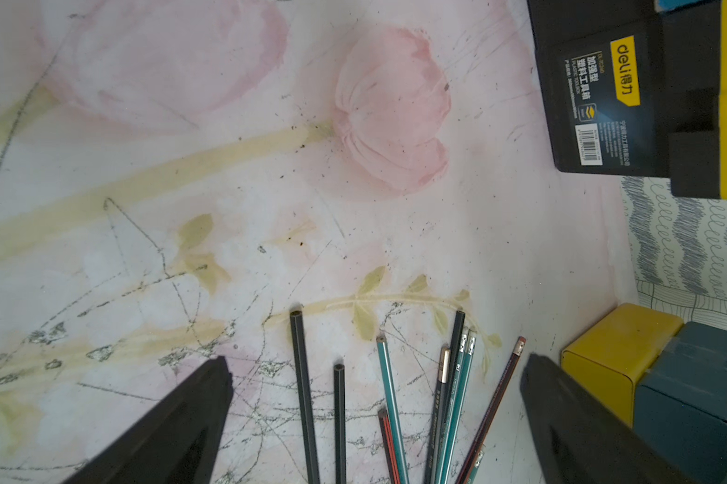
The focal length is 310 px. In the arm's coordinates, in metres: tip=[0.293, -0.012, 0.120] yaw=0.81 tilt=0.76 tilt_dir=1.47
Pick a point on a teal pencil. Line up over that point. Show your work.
Teal pencil: pixel (381, 339)
Going straight down, the gripper lands at: (268, 289)
Gap right in the picture ≈ 0.079 m
Gap up in the picture ≈ -0.048 m
Picture right, in the arm's axes = (cos(yaw), sin(yaw)) = (cos(0.81), sin(0.81)) = (0.689, 0.724)
Picture up, in the arm's axes = (-sin(yaw), cos(yaw)) = (-0.724, 0.689)
Move = gap right × picture right + gap up × picture up = 0.079 × (0.689, 0.724) + (-0.048) × (-0.724, 0.689) = (0.089, 0.024) m
New position = tip + move = (0.293, -0.012) + (0.089, 0.024) = (0.382, 0.012) m
Length of the move = √(0.089² + 0.024²) = 0.092 m
Lined up to begin with (within 0.02 m)? 0.092 ≥ 0.02, so no
